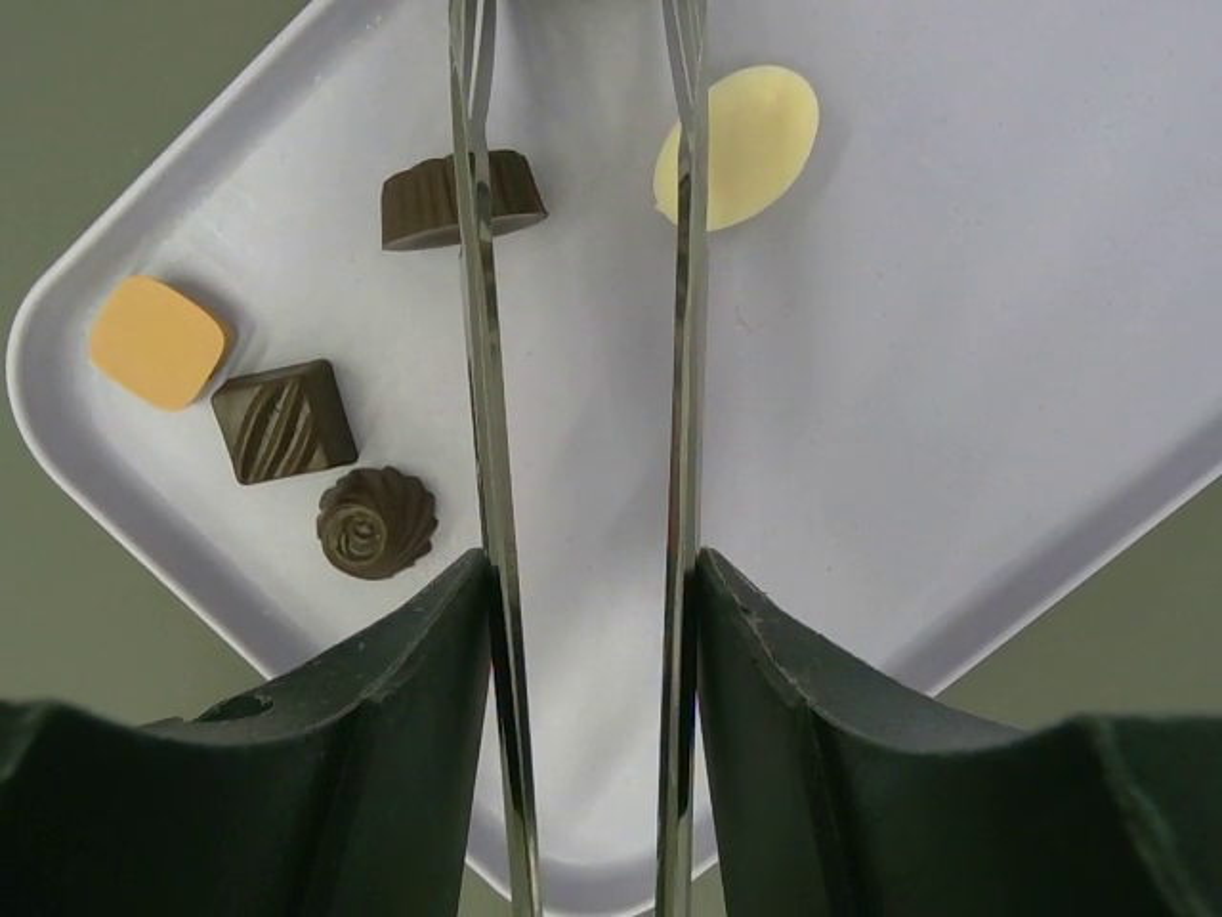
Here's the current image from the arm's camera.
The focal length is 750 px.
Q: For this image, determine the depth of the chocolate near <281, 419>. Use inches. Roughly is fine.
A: 7
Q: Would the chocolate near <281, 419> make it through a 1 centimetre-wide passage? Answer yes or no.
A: no
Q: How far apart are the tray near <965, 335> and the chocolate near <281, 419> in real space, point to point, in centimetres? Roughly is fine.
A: 17
